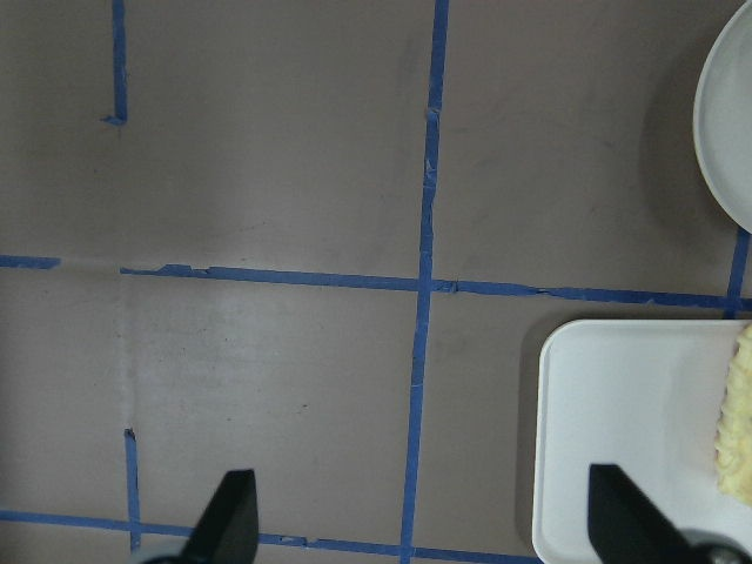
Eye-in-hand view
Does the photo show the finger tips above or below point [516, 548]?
above

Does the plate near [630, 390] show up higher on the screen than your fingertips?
yes

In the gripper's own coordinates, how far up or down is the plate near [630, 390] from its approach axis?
down 6 centimeters

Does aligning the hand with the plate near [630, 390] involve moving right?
yes

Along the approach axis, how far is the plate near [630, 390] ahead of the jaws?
around 27 centimeters

